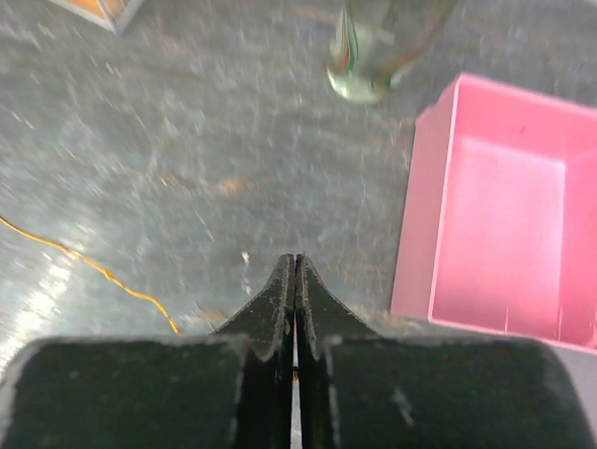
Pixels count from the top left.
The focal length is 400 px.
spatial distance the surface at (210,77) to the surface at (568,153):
310 millimetres
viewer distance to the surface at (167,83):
316 millimetres
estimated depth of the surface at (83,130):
302 millimetres
